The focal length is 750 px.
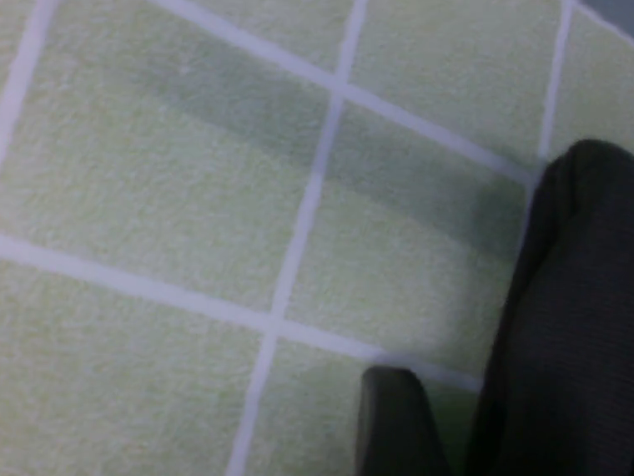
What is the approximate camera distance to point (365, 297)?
122 mm

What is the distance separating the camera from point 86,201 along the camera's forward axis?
0.10 meters

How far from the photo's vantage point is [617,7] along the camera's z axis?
0.534 ft

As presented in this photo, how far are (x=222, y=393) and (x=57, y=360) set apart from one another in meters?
0.02

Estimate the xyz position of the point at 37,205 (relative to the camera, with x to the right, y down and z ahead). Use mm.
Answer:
(-35, -4, 93)

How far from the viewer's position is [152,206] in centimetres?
10.2

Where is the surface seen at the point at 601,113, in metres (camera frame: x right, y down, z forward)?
(0.057, -0.025, 0.158)

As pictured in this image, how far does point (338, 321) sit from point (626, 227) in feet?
0.18

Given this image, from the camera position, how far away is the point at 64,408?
93 mm

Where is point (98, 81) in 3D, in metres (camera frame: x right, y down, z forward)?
(-0.029, -0.021, 0.099)

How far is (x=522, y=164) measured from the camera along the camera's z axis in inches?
5.67

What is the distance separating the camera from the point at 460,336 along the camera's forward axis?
132 millimetres

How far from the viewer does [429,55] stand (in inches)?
5.23

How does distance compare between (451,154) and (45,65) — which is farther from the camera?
(451,154)

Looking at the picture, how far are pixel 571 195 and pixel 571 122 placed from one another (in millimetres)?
20

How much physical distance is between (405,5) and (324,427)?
0.07m

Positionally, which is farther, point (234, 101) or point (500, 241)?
point (500, 241)

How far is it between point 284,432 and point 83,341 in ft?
0.11

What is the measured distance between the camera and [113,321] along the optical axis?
98 mm

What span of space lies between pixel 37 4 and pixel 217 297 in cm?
4.6
